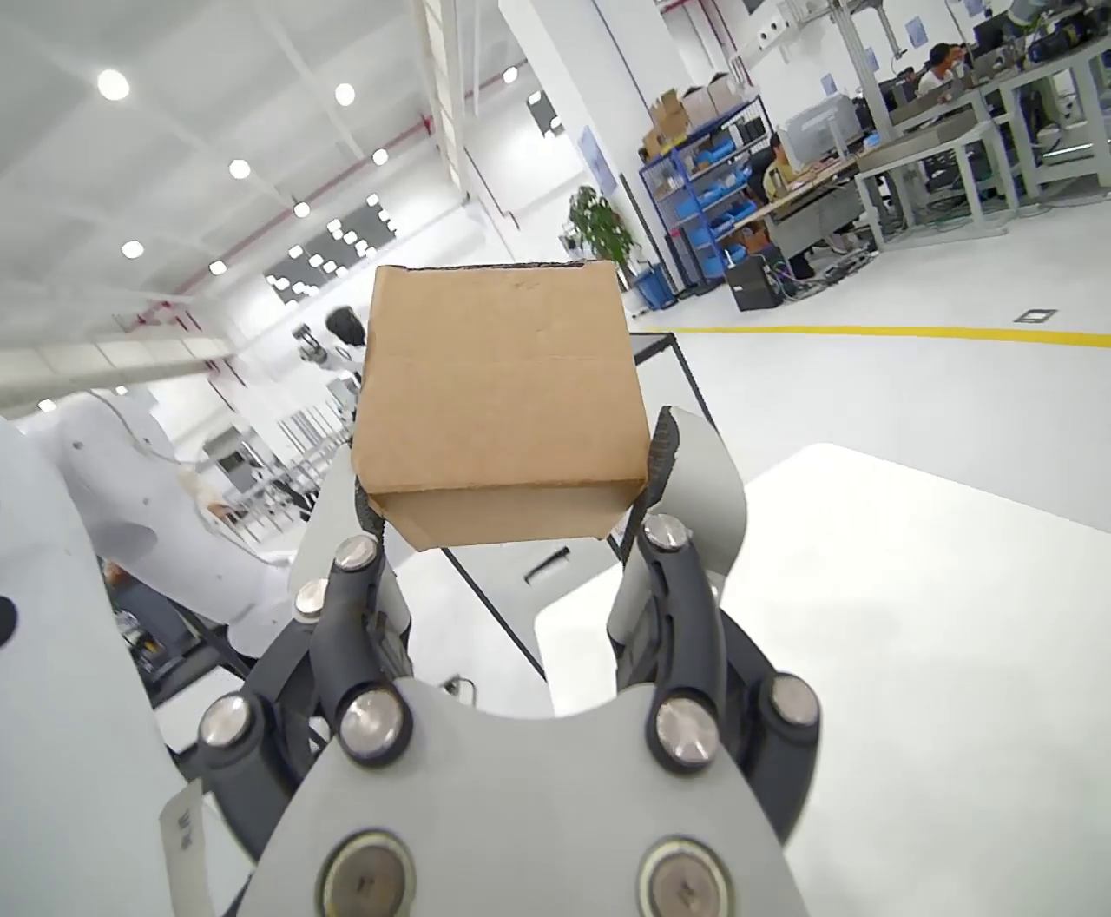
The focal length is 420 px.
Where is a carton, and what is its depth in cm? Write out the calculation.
Position in the image: (498, 391)
Edges: (358, 409), (643, 402)
Size in the image = √((643 - 358)² + (409 - 402)²) = 285 px
Actual size ≈ 7.9 cm
Depth = focal length · actual size / size in the image = 420 · 7.9 / 285 = 11.6 cm
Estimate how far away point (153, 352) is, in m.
5.147
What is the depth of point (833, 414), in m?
1.854
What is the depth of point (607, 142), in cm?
441.7
